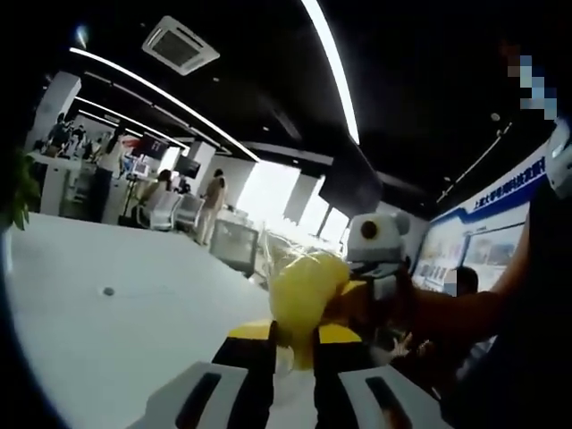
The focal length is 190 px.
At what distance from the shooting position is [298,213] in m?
4.708

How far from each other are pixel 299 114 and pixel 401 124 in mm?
1631

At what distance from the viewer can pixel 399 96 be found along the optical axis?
1423 millimetres

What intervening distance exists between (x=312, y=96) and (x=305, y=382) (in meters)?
2.876

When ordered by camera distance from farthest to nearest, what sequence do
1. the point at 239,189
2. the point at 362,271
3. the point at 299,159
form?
the point at 239,189, the point at 299,159, the point at 362,271

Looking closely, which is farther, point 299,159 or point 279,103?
point 299,159

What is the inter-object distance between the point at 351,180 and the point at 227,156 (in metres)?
5.674

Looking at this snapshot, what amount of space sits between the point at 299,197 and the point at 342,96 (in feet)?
11.119

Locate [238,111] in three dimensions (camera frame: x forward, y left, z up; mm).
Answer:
(3028, 1112, 2313)

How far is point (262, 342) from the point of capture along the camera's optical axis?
0.078m

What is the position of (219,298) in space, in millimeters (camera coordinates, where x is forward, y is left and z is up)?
(628, 280, -250)

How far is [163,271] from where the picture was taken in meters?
0.586

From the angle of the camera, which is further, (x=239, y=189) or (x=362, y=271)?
(x=239, y=189)

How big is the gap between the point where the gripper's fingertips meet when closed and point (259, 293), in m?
0.755

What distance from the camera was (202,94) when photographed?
249.5cm

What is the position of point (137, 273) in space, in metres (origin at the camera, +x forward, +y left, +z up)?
(0.468, 0.543, -0.146)

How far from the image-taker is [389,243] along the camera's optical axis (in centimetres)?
23.0

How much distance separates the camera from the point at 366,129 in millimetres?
2318

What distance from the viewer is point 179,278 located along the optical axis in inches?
23.90

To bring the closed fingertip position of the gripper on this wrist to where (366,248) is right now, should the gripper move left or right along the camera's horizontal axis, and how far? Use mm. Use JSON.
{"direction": "right", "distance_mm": 98}

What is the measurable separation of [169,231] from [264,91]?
2.458m

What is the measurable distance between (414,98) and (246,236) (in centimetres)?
222.5

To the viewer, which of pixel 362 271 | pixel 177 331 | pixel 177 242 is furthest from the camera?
pixel 177 242

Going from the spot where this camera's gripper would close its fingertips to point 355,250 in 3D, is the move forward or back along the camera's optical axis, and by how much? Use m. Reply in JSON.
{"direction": "forward", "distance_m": 0.123}

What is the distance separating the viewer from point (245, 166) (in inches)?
209.08

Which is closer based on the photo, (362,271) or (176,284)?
(362,271)

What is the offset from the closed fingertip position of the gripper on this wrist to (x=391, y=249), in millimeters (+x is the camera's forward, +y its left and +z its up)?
(104, -129, 25)
